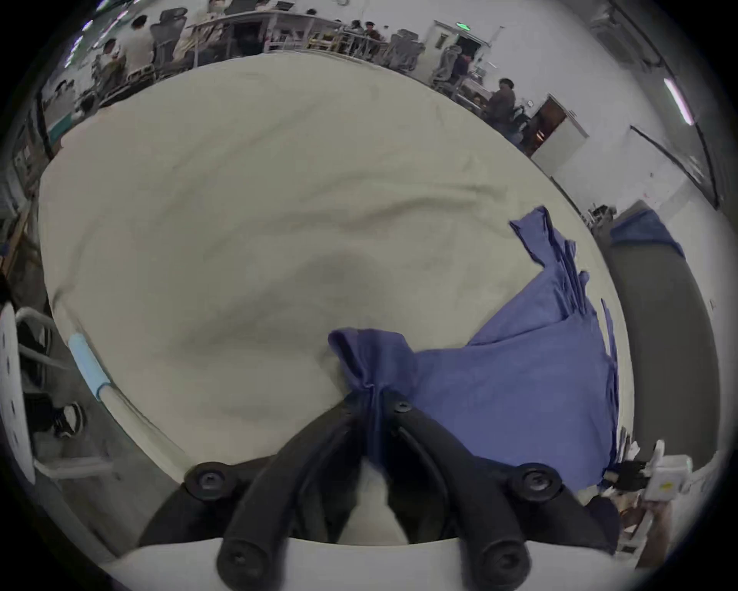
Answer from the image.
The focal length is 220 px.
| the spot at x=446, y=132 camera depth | 350 millimetres |
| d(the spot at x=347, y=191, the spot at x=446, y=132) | 351 millimetres |
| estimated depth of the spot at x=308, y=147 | 182 millimetres |
